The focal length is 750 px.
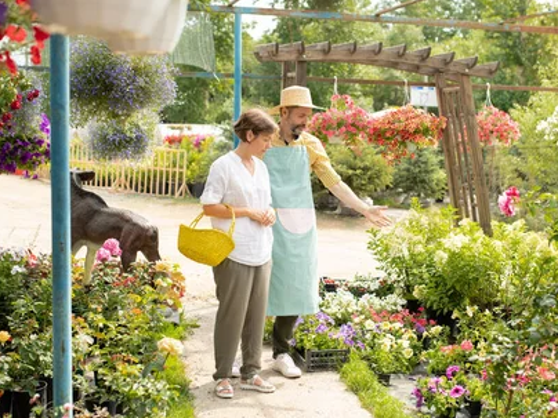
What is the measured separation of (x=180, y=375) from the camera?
3.85 m

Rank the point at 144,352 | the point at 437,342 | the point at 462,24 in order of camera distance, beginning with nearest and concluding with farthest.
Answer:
the point at 144,352 < the point at 437,342 < the point at 462,24

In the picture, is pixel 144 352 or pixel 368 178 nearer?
pixel 144 352

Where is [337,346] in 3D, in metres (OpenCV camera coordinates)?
(0.33, 0.78, 4.23)

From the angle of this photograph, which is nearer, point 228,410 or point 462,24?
point 228,410

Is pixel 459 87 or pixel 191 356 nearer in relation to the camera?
pixel 191 356

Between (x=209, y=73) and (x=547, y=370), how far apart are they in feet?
10.6

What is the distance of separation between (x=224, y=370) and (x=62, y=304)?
1682 mm

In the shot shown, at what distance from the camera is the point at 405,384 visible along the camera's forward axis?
401 cm

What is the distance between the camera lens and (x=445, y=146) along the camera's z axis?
21.0ft

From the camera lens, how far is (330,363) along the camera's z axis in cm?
420

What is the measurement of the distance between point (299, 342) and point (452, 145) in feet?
9.09

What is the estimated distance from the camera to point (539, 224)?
34.6ft

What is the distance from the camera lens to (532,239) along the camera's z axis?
4680 millimetres

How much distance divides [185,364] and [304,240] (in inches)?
37.9

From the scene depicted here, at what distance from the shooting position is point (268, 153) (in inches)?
163

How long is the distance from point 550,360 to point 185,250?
1665mm

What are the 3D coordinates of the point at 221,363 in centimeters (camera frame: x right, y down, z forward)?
(-28, 76, 374)

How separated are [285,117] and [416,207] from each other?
1.93 metres

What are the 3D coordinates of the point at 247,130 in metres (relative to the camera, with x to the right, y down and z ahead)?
(-0.15, -0.38, 3.63)

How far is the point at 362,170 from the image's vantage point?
41.9 ft

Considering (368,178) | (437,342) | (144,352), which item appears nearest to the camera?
(144,352)

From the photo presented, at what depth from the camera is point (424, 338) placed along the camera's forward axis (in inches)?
177
